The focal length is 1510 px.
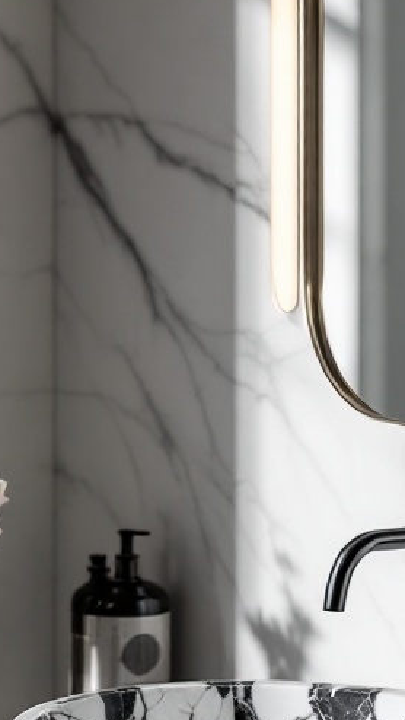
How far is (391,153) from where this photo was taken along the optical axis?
1431 millimetres

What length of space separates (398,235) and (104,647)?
1.83 feet

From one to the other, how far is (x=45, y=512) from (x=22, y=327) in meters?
0.23

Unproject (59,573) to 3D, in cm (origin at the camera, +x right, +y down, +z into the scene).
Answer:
(-18, 27, 191)

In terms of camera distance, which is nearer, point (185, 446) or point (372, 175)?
point (372, 175)

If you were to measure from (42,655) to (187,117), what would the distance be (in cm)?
70

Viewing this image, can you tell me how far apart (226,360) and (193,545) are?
0.72 ft

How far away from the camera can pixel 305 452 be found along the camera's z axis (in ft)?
5.06

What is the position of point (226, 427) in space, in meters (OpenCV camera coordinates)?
(0.03, 0.07, 1.66)

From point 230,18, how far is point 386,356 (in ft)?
1.47

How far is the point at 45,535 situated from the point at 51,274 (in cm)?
33

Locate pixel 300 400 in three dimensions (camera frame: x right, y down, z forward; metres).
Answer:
(0.10, 0.04, 1.55)

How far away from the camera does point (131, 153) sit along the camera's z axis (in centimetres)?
180

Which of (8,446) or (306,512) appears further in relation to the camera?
(8,446)

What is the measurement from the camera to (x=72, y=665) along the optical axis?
1.67 meters

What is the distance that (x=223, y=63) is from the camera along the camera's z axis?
166 cm

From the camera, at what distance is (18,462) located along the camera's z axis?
1877mm

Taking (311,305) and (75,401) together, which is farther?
(75,401)

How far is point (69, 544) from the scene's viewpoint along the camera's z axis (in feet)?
6.20

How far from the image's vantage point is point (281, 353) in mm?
1572

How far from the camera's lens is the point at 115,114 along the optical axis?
1822 millimetres
